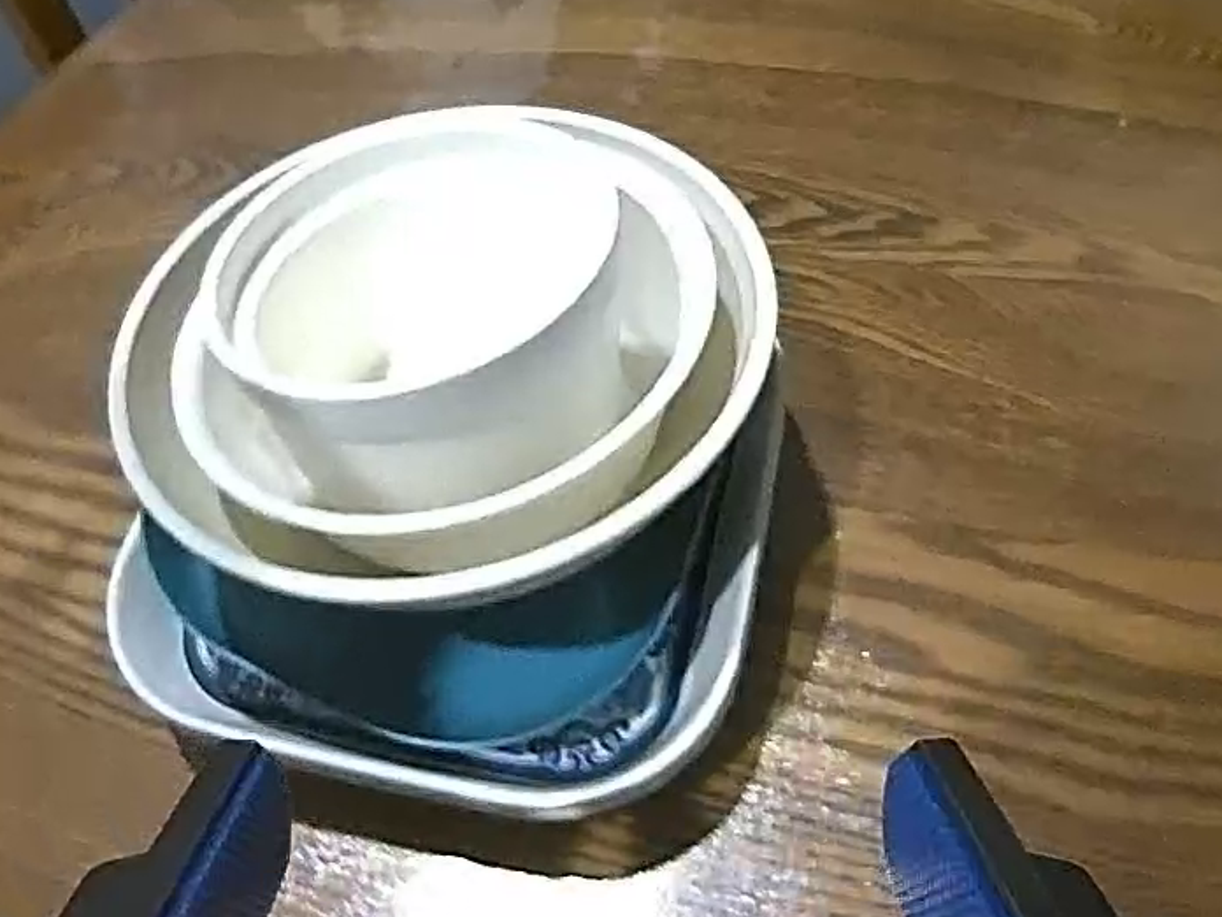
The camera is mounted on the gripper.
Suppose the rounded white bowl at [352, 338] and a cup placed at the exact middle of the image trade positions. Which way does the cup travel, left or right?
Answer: left
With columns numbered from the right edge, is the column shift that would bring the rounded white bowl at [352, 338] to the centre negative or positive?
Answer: negative
